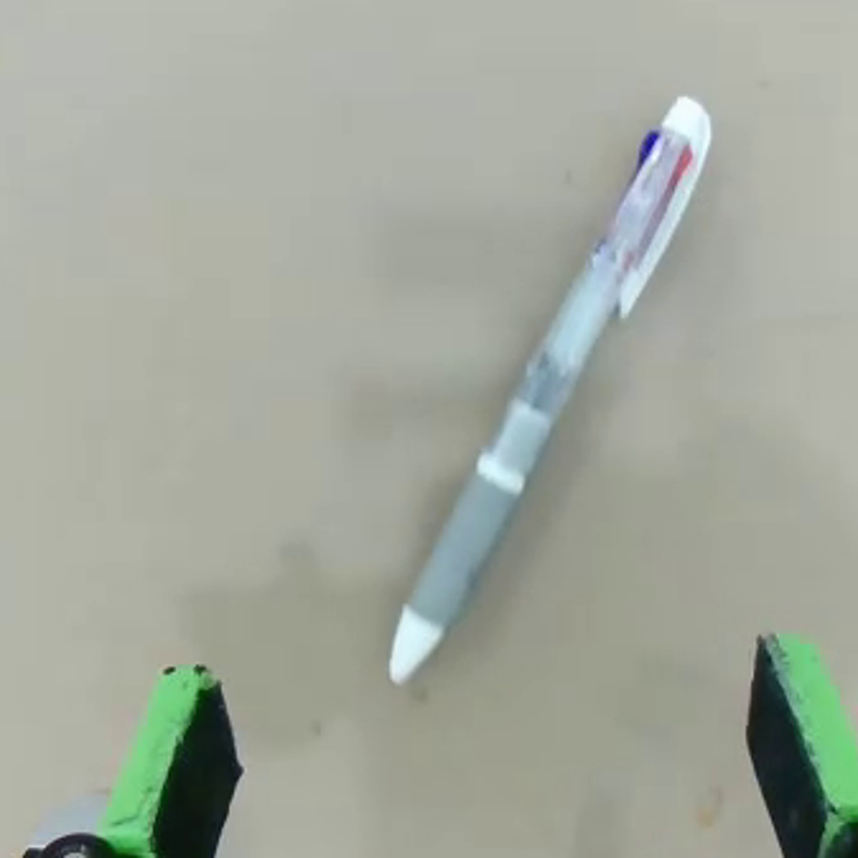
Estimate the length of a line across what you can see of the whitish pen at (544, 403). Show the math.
Physical size ≈ 14.9 cm
Opposite edges: (397, 683), (701, 106)
Size in the image = √((701 − 397)² + (683 − 106)²) = 652 px
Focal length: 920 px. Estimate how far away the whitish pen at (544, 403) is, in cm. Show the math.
Depth = focal length × physical size / size in the image = 920 × 14.9 / 652 = 21.0 cm
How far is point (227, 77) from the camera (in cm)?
19.7
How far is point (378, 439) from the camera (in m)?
0.206
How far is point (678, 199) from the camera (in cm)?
19.8
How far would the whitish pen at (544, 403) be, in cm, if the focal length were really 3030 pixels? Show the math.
Depth = focal length × physical size / size in the image = 3030 × 14.9 / 652 = 69.2 cm
